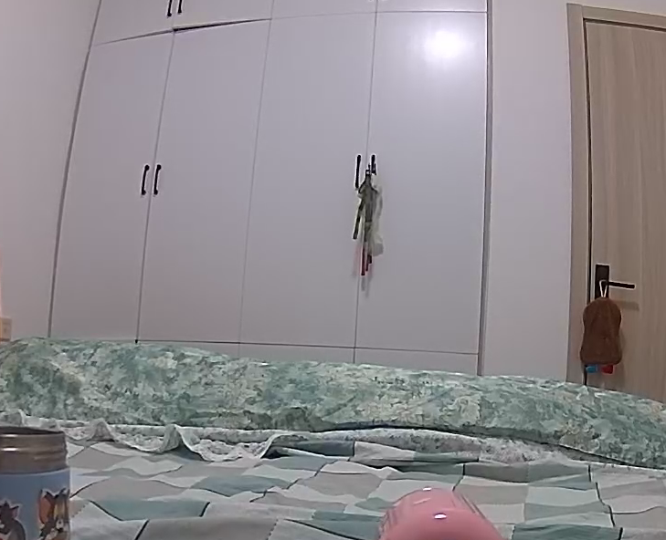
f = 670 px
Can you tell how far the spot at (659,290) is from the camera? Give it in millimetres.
2172 mm
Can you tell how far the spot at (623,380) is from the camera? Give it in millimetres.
2143 mm
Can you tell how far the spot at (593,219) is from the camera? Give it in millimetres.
2262 mm
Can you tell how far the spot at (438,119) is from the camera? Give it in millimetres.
2439 mm
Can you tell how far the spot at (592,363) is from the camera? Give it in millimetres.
2151 mm
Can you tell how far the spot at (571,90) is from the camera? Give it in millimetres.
2360 mm
